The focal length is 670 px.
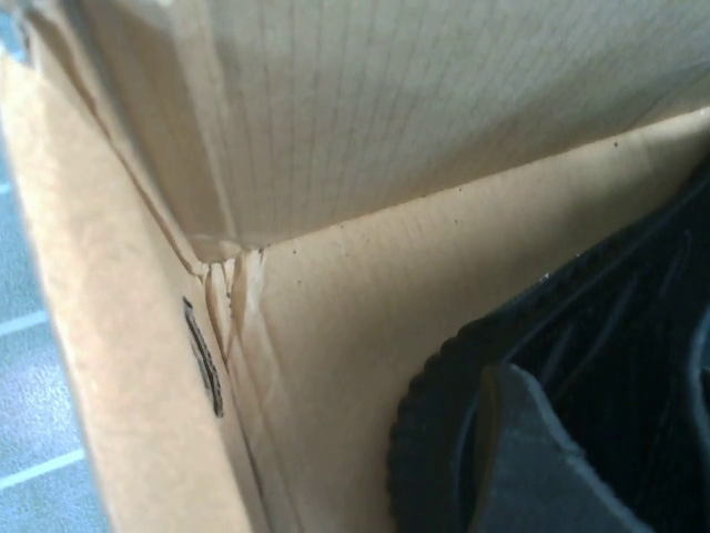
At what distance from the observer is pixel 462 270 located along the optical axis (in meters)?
0.200

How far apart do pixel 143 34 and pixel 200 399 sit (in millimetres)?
48

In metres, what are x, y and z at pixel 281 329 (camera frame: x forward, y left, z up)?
(0.185, 0.019, -0.013)

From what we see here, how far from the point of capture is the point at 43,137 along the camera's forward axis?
0.084 meters

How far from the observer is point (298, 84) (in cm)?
11.1

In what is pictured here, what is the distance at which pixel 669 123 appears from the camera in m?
0.219

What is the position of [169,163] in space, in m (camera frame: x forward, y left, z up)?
(0.123, 0.033, 0.022)

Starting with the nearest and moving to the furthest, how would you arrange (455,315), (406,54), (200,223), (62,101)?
(62,101) < (406,54) < (200,223) < (455,315)

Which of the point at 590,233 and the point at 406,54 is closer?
the point at 406,54

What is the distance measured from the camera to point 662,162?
0.706 feet

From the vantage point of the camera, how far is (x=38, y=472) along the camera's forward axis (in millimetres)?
189

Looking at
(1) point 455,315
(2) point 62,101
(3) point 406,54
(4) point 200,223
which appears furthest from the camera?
(1) point 455,315

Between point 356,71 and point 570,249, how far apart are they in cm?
11.6

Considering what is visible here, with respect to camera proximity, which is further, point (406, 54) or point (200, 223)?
point (200, 223)

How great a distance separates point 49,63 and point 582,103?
0.132m

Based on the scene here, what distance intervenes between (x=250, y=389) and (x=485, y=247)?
0.081 meters

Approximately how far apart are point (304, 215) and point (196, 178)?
0.051 metres

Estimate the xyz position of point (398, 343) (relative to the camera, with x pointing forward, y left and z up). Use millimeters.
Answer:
(189, -13, -17)

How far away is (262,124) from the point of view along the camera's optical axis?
120 mm

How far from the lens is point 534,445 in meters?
0.082

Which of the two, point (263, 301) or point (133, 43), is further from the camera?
point (263, 301)

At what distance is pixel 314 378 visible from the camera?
7.12 inches

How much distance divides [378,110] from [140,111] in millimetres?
48
